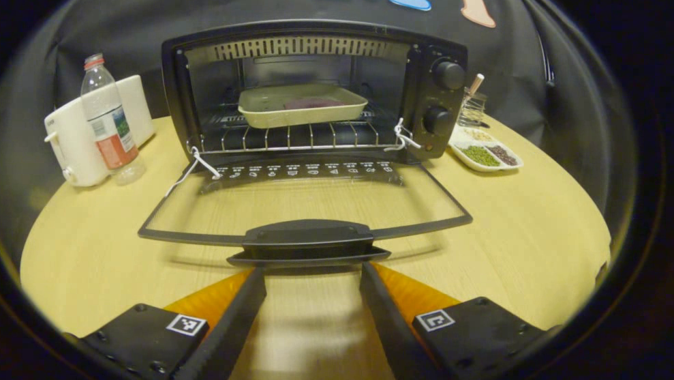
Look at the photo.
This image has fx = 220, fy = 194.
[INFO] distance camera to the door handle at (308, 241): 14.4 centimetres
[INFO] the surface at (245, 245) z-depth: 13.7 centimetres
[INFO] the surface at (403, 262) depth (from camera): 18.7 centimetres
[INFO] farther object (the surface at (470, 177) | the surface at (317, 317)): the surface at (470, 177)
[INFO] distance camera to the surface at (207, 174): 26.6 centimetres
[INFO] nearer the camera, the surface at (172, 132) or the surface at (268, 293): the surface at (268, 293)
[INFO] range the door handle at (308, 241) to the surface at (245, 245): 4.4 centimetres
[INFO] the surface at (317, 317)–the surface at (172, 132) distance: 50.6 centimetres
